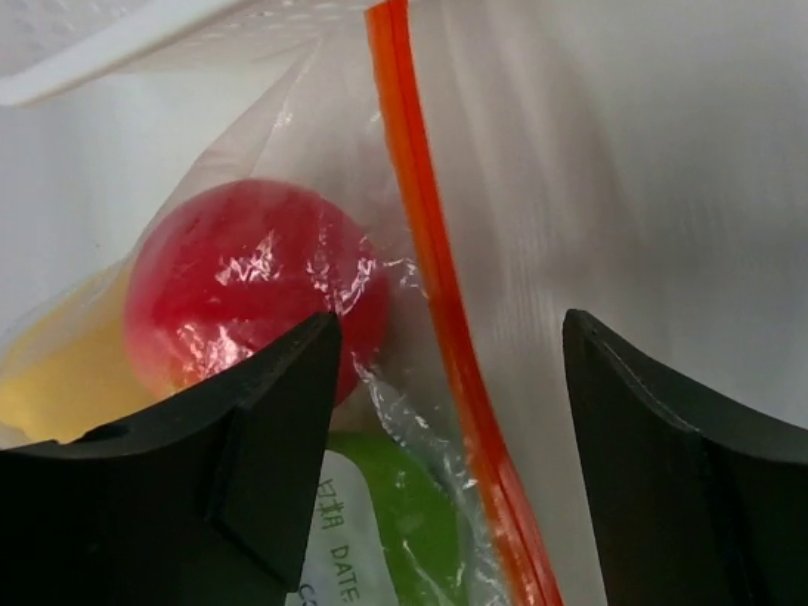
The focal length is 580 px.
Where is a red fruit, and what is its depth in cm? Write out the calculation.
Location: (256, 254)
Opposite edges: (131, 286), (388, 294)
Span in the image = √((388 - 131)² + (294 - 286)²) = 257 px
Physical span ≈ 7.1 cm
Distance = focal length · physical span / span in the image = 580 · 7.1 / 257 = 16.0 cm
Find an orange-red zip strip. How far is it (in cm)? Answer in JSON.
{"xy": [398, 65], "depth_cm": 14.7}
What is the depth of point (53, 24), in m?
0.22
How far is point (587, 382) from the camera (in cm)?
12.3
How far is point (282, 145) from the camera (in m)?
0.23
